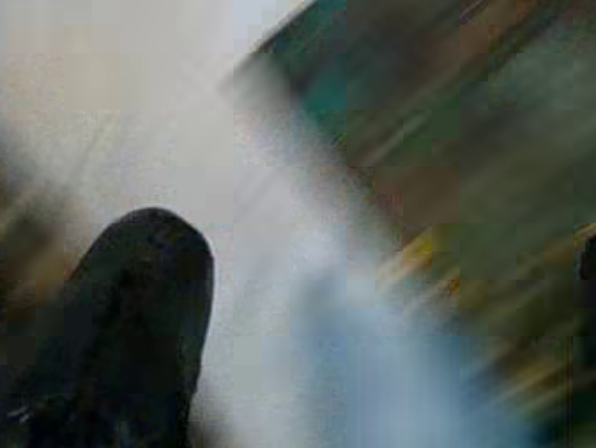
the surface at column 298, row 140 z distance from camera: 19.2 cm.
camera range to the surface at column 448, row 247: 17.2 cm.
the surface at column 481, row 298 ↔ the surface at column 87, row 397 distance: 11.9 cm.
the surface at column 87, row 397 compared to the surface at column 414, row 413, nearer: The surface at column 87, row 397.
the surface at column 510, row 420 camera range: 16.5 cm.
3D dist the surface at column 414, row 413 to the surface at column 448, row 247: 4.1 cm.
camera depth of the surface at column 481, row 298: 16.8 cm.
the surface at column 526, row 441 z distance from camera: 16.3 cm.
